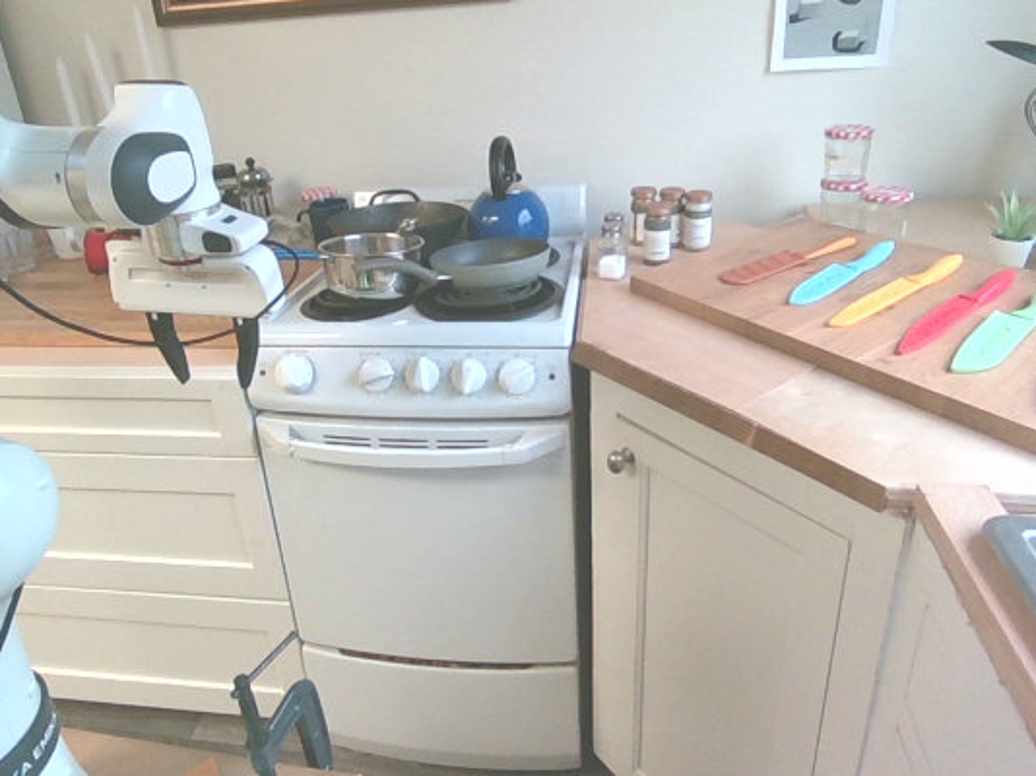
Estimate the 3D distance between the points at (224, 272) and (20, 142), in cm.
22.4
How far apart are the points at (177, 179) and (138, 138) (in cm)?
5.2
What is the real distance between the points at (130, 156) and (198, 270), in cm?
18.2
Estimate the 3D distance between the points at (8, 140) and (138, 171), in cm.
12.5
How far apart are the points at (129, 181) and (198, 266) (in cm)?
16.6
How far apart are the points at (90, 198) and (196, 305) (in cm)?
19.7
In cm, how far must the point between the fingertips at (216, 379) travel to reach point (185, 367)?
4.1
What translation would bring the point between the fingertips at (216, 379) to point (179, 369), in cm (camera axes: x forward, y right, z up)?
-0.7, -4.2, 1.2
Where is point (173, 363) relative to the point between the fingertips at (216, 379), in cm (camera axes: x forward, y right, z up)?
-0.9, -4.8, 1.9
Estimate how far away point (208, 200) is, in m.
0.803
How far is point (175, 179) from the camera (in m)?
0.723
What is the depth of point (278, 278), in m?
0.844
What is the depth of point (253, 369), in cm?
89.7
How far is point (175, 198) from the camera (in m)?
0.724
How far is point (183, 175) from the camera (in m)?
0.732
